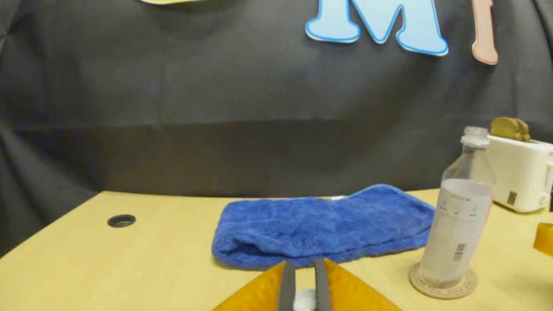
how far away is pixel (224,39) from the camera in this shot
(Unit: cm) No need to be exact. Somewhere near 49 centimetres.
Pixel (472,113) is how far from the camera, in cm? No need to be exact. Its depth is about 56 centimetres.
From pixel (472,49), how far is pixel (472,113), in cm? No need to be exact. Looks like 21 centimetres.
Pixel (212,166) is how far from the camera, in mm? 561 millimetres from the camera.
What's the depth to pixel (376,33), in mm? Its depth is about 503 millimetres.
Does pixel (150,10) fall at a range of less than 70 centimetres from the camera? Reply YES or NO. YES
